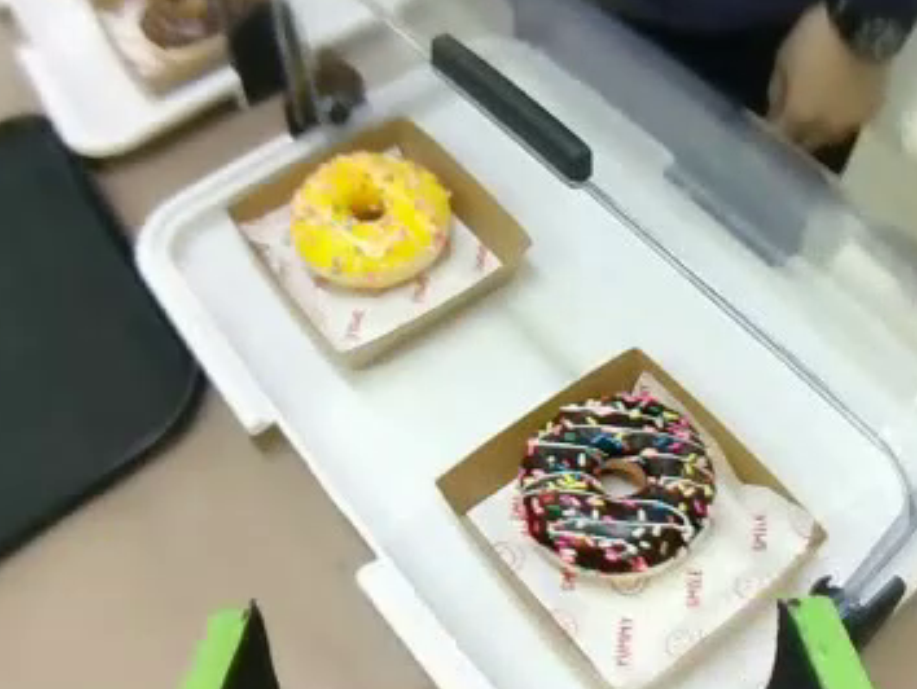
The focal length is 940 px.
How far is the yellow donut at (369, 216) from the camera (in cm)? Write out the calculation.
Real span ~ 9.0 cm
Opposite edges: (294, 221), (449, 221)
Apparent span = 449 - 294 = 155 px
Distance from the camera = focal length * real span / apparent span = 940 * 9.0 / 155 = 54.6 cm
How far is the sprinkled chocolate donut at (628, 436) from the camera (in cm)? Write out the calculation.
Real span ~ 9.0 cm
Opposite edges: (520, 496), (714, 477)
Apparent span = sqrt((714 - 520)**2 + (496 - 477)**2) = 195 px
Distance from the camera = focal length * real span / apparent span = 940 * 9.0 / 195 = 43.4 cm
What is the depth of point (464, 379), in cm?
50.2
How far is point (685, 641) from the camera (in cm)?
40.4
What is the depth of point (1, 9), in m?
0.703
